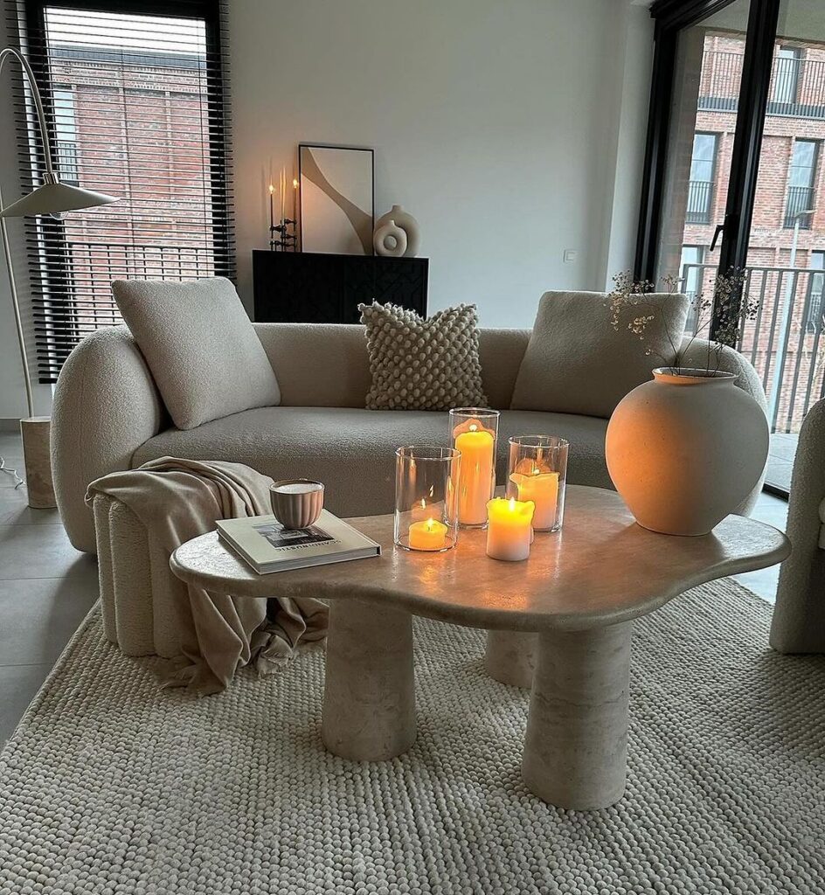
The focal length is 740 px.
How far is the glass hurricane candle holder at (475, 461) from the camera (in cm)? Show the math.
Opposite edges: (474, 408), (474, 527)
Real size ≈ 23.9 cm
Apparent size = 527 − 408 = 119 px
Depth = focal length × real size ÷ apparent size = 740 × 23.9 ÷ 119 = 148.6 cm
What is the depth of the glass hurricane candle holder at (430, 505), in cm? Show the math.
Opposite edges: (428, 446), (426, 552)
Real size ≈ 19.3 cm
Apparent size = √((428 − 426)² + (552 − 446)²) = 106 px
Depth = focal length × real size ÷ apparent size = 740 × 19.3 ÷ 106 = 134.7 cm
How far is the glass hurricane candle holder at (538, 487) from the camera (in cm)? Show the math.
Opposite edges: (541, 435), (534, 531)
Real size ≈ 18.7 cm
Apparent size = √((541 − 534)² + (531 − 435)²) = 96 px
Depth = focal length × real size ÷ apparent size = 740 × 18.7 ÷ 96 = 144.1 cm
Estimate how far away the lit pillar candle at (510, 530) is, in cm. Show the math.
Opposite edges: (510, 498), (510, 561)
Real size ≈ 10.9 cm
Apparent size = 561 − 498 = 63 px
Depth = focal length × real size ÷ apparent size = 740 × 10.9 ÷ 63 = 128.0 cm
